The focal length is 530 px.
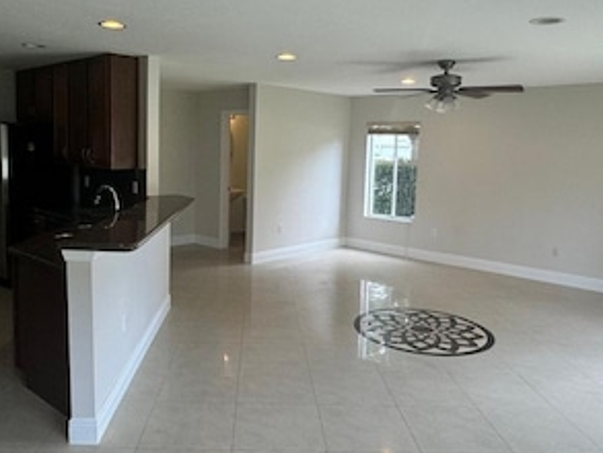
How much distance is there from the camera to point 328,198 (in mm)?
8044

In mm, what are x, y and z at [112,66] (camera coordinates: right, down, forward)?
(-1669, -1397, 4455)

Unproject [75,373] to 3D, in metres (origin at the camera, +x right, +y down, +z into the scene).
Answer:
(-1.19, 0.76, 2.73)

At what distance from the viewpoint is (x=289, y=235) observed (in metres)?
7.49

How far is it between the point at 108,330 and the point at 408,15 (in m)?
2.49

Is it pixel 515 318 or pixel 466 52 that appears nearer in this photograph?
pixel 466 52

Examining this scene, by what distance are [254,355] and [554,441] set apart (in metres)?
1.99

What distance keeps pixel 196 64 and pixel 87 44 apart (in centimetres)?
115

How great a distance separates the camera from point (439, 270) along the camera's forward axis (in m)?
7.08

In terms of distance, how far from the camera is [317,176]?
25.5 feet

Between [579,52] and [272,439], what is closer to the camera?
[272,439]

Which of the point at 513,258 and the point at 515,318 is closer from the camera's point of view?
the point at 515,318

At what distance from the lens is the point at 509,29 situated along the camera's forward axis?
3407 millimetres

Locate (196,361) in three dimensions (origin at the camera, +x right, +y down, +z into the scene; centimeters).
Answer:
(-78, 97, 387)

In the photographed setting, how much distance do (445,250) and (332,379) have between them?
4.23 metres

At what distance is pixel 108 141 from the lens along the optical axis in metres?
4.56

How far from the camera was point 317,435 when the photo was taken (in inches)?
117

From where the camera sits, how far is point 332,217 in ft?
26.9

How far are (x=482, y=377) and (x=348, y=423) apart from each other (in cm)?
123

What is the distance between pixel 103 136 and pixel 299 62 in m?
1.88

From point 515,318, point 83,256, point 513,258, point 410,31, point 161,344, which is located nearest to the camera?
point 83,256

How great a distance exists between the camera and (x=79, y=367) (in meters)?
2.72

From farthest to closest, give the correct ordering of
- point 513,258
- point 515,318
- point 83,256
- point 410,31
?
point 513,258 > point 515,318 > point 410,31 > point 83,256
